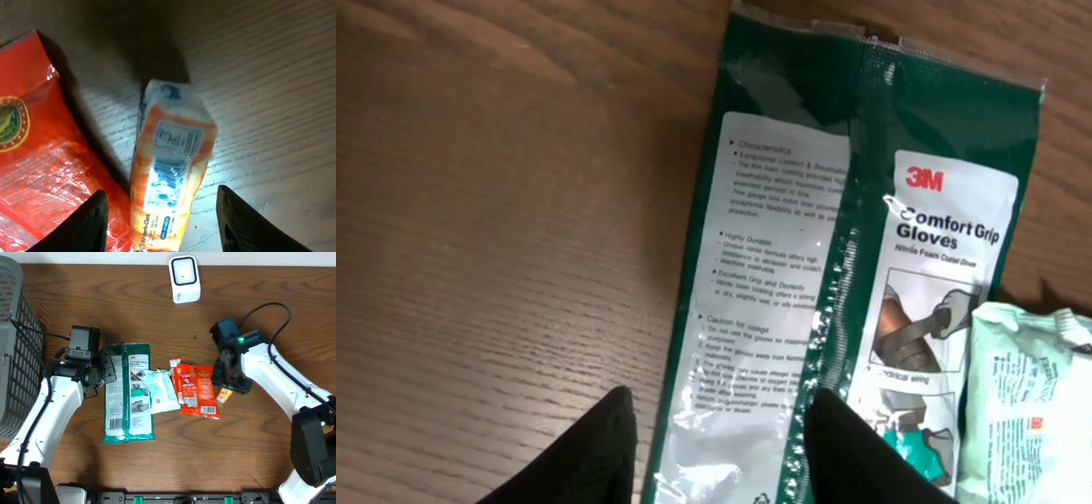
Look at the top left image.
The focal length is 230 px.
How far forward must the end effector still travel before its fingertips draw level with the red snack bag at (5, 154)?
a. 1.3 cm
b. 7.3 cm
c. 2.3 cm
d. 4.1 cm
c
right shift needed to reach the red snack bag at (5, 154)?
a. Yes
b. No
b
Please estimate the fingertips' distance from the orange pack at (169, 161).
2.2 cm
